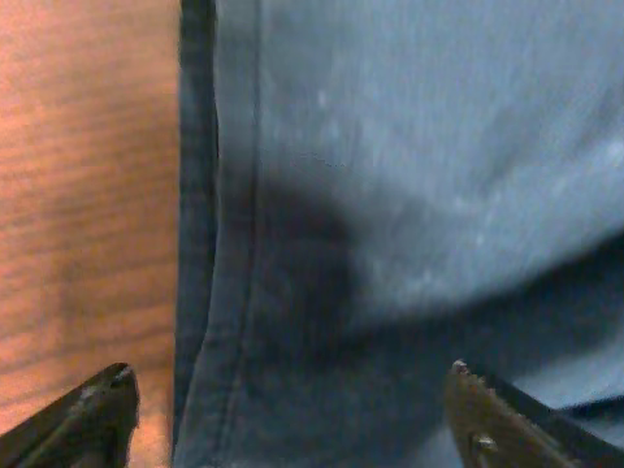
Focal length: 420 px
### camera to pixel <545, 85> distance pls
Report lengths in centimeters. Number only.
15.8

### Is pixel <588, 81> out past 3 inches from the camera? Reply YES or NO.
YES

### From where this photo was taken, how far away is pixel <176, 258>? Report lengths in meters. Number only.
0.137

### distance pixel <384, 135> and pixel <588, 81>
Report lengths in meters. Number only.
0.084

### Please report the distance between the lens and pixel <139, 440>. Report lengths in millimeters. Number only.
125

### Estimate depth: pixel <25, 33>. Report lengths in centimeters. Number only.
14.1

